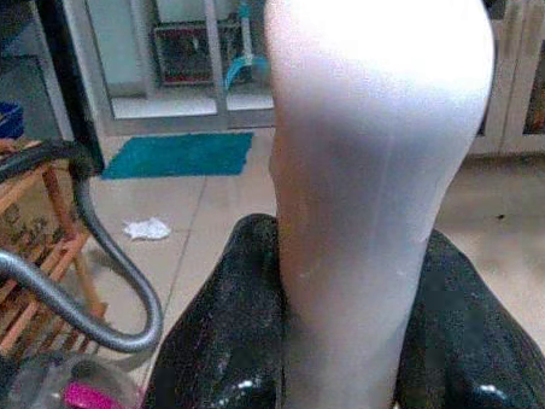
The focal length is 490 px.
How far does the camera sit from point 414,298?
0.220ft

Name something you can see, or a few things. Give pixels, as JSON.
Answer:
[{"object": "broom", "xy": [370, 145]}]

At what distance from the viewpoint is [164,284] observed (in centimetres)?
109.9

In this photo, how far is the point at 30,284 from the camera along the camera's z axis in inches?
28.41

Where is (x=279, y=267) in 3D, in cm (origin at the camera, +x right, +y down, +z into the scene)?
(0.1, 0.9, 7.2)

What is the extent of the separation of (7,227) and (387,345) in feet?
3.412

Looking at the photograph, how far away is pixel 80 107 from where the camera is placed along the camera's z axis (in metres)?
1.453

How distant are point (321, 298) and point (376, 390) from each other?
0.072 ft

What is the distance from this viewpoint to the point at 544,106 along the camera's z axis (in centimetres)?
132.7

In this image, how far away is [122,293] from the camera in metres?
1.090

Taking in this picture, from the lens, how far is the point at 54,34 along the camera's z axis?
4.430ft

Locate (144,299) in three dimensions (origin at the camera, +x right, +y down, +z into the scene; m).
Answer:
(-0.268, 0.200, 1.039)

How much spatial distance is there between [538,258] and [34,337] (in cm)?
102.5

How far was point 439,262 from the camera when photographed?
0.071 m

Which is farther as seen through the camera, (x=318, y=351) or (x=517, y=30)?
(x=517, y=30)

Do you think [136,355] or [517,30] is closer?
[136,355]

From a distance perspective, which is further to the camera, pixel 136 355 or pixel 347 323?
pixel 136 355

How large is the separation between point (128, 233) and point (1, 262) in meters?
0.586
